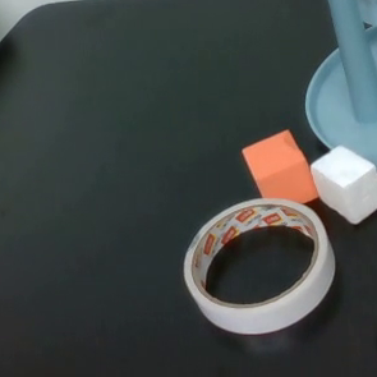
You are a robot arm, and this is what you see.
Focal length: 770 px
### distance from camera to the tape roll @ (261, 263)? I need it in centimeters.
46.2 centimeters

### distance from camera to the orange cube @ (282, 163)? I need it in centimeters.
48.0 centimeters

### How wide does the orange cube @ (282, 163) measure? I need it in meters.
0.035 meters

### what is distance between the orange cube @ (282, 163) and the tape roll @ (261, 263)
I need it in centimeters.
6.3 centimeters

